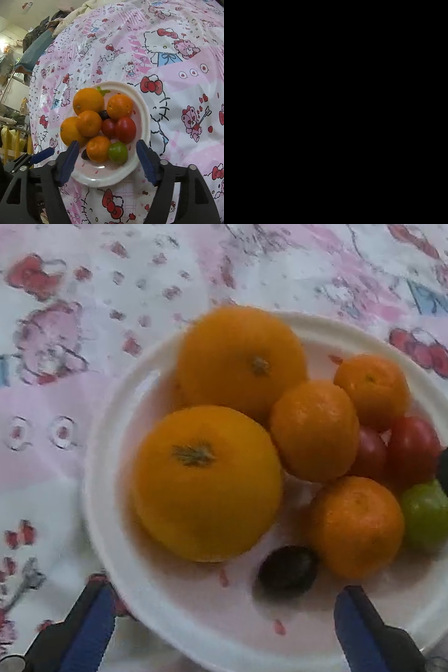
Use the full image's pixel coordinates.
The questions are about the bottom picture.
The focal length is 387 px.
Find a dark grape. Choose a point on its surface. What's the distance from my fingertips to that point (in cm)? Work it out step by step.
Where the fingertips would meet: pixel (222, 591), depth ≈ 13.1 cm
Dark grape: pixel (287, 569), depth ≈ 16.0 cm
Ahead = object depth - fingertip depth = 16.0 - 13.1 = 2.9 cm
Right of the fingertips ≈ 2.7 cm
Down from the fingertips ≈ -0.2 cm
Total distance = sqrt(ahead^2 + right^2 + down^2) = sqrt(2.9^2 + 2.7^2 + (-0.2)^2) = 4.0 cm
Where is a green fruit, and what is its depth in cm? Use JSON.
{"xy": [427, 514], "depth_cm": 15.8}
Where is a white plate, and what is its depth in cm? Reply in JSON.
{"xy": [195, 621], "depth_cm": 14.3}
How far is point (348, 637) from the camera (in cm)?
10.0
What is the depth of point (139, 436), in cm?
18.0
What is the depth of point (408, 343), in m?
0.219
